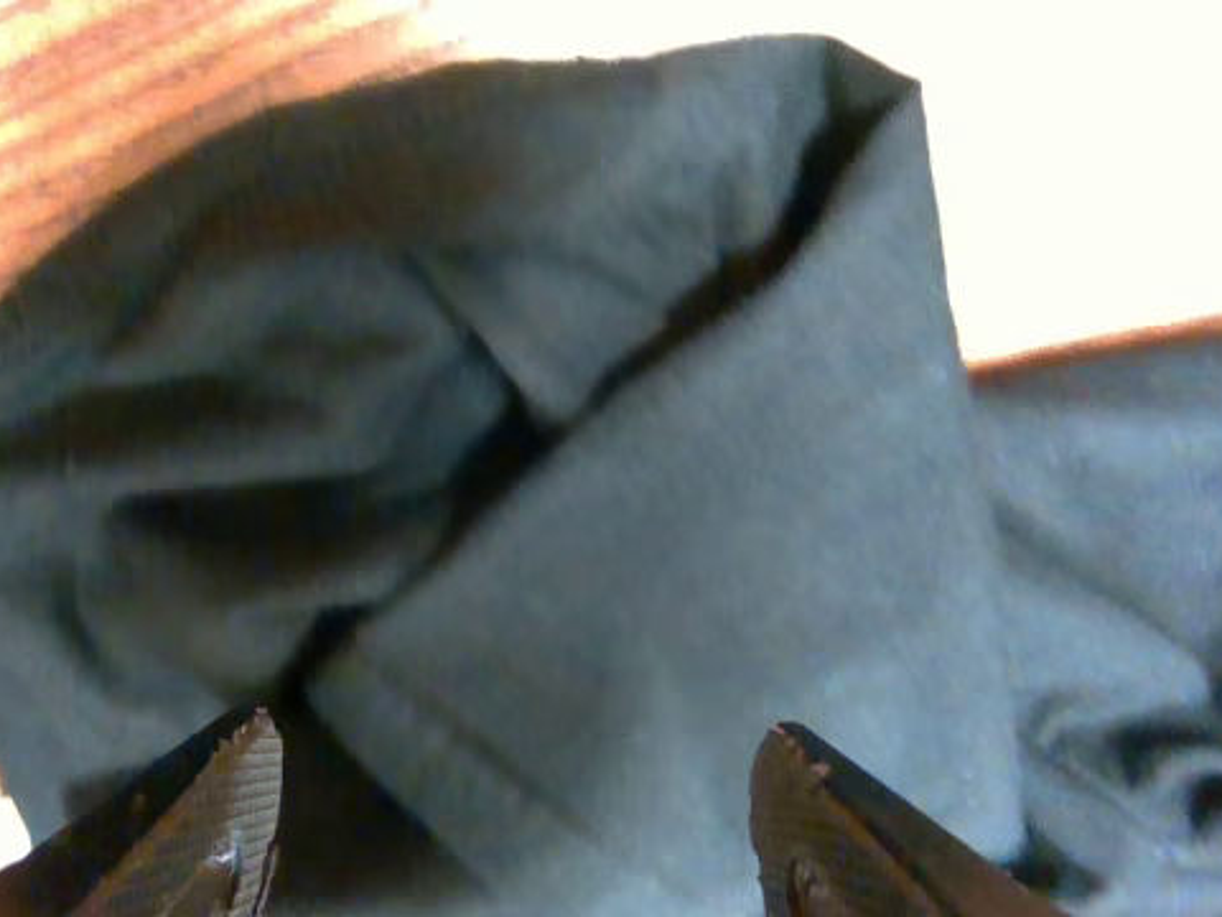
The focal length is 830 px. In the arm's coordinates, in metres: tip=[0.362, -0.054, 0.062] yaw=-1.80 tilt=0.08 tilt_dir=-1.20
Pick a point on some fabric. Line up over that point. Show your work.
Fabric: pixel (459, 441)
Spot straight below the gripper: (493, 495)
Gap right in the picture ≈ -0.006 m
Gap up in the picture ≈ 0.010 m
Picture right, in the arm's axes = (cos(yaw), sin(yaw)) = (cos(-1.80), sin(-1.80)) = (-0.227, -0.974)
Picture up, in the arm's axes = (-sin(yaw), cos(yaw)) = (0.974, -0.227)
Move = gap right × picture right + gap up × picture up = -0.006 × (-0.227, -0.974) + 0.010 × (0.974, -0.227) = (0.011, 0.004) m
Target = tip + move = (0.362, -0.054) + (0.011, 0.004) = (0.373, -0.050) m
Length of the move = √(0.011² + 0.004²) = 0.012 m
Lined up to begin with (within 0.02 m)? 0.012 < 0.02, so yes
